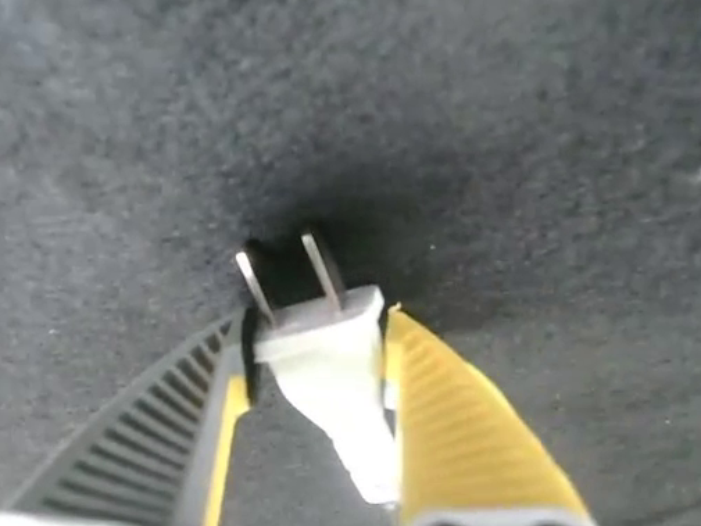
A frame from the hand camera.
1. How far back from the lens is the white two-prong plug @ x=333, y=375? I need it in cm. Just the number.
11.5
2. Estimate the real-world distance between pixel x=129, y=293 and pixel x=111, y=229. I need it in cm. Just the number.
1.7
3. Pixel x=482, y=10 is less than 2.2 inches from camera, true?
No.
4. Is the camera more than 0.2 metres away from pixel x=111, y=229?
No.
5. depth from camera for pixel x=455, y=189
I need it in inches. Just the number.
4.0
